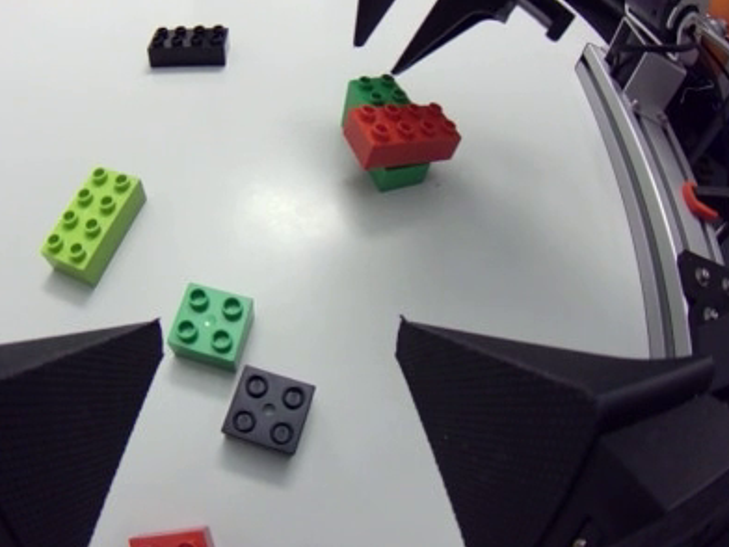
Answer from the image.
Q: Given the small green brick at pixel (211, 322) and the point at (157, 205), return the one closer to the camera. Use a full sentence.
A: Out of the small green brick at pixel (211, 322) and the point at (157, 205), closest to the camera is the small green brick at pixel (211, 322).
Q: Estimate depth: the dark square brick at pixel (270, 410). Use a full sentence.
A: The distance between the lens and the dark square brick at pixel (270, 410) is 165mm.
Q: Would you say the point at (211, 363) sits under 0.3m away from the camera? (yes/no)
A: yes
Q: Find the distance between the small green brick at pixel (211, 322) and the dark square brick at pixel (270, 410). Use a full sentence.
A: The direct distance between the small green brick at pixel (211, 322) and the dark square brick at pixel (270, 410) works out to 46mm.
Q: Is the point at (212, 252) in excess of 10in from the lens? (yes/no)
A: no
